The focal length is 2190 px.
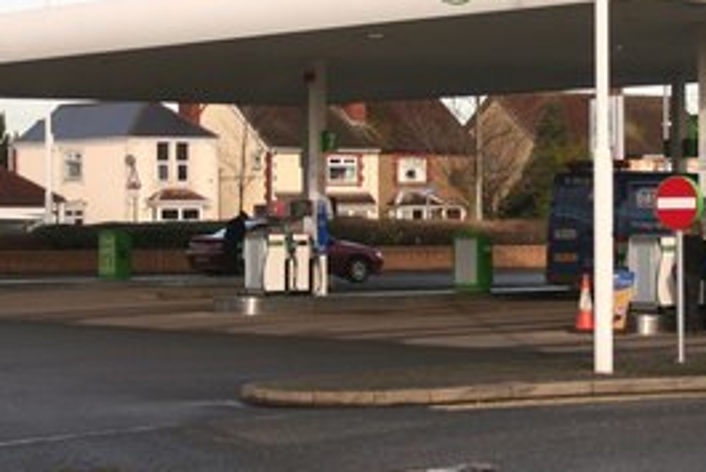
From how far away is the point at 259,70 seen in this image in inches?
1490

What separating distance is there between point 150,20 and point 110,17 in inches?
34.1

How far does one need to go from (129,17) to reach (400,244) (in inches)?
1135

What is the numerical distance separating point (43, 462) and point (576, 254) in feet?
67.5

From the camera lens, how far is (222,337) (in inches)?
1100

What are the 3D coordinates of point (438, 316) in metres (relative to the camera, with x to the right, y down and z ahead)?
(1.27, 1.19, 32.55)

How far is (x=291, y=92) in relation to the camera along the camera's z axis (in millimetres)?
45069

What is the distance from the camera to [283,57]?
3451cm

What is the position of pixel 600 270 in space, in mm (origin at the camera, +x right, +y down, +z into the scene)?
(2330, 330, 20531)

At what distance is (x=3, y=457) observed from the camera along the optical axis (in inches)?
597

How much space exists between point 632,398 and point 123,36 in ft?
47.0

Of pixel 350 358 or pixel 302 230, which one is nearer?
pixel 350 358

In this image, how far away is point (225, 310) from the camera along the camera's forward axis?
33844 millimetres

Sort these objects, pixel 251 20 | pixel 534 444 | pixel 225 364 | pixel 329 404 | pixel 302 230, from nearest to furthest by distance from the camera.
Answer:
pixel 534 444, pixel 329 404, pixel 225 364, pixel 251 20, pixel 302 230

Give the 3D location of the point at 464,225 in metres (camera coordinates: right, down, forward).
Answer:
(3.41, -0.32, 66.70)

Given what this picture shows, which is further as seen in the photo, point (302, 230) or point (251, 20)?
point (302, 230)

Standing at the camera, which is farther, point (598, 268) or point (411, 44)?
point (411, 44)

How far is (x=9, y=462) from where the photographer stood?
14.8 meters

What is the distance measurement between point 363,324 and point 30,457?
15.7m

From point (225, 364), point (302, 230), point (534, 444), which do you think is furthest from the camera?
point (302, 230)

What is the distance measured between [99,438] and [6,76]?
2258 centimetres

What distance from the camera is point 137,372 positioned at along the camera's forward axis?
2260 cm

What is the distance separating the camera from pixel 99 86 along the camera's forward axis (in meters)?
41.6
